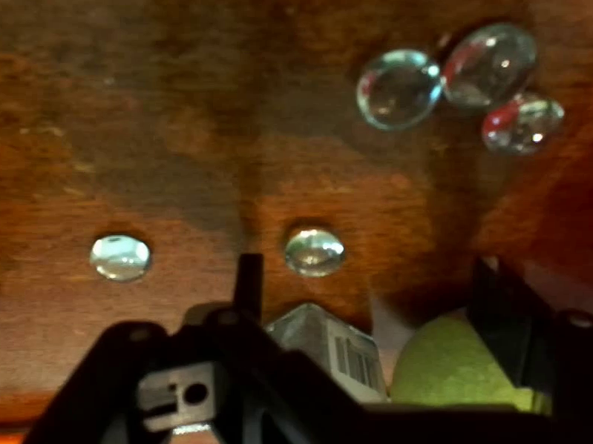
The barcode @ (x=354, y=362) lies at roughly 188 millimetres from the camera.
Seen from the camera, the green-yellow ball @ (x=448, y=362) lies at a depth of 167 millimetres.
The spot at pixel (x=228, y=13) is at a depth of 115 millimetres.
The vector from the barcode @ (x=354, y=362) to the green-yellow ball @ (x=448, y=362) has a length of 34 millimetres.
In the depth comparison of the spot at pixel (x=366, y=202) and the spot at pixel (x=24, y=66), the closer one is the spot at pixel (x=24, y=66).
Of the spot at pixel (x=8, y=14) and the spot at pixel (x=107, y=170), the one nearer the lens is the spot at pixel (x=8, y=14).
The spot at pixel (x=314, y=302) is at a depth of 193 millimetres.
From where the picture was taken, the spot at pixel (x=163, y=208) is about 155 millimetres away.
